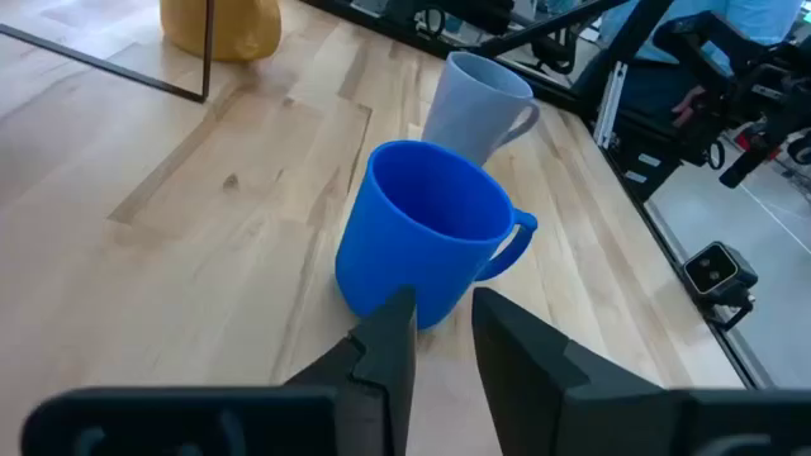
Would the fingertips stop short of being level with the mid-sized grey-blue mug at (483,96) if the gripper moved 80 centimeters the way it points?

no

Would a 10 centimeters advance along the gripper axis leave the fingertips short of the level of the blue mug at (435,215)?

yes

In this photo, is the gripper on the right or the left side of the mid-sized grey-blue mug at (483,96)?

left

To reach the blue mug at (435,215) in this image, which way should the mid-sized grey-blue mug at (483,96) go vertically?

down

